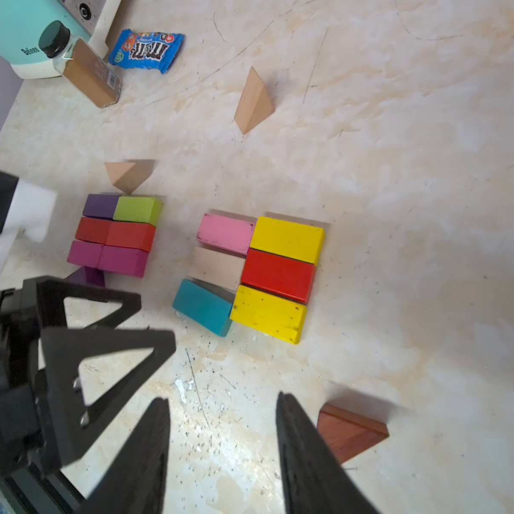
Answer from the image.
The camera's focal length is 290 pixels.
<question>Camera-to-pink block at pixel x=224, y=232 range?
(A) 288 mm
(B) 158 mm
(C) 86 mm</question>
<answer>(A) 288 mm</answer>
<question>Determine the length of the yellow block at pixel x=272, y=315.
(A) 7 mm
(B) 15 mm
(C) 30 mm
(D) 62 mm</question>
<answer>(D) 62 mm</answer>
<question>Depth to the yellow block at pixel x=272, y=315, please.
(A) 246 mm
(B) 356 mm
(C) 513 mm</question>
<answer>(A) 246 mm</answer>
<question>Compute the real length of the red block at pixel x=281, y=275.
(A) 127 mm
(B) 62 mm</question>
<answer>(B) 62 mm</answer>
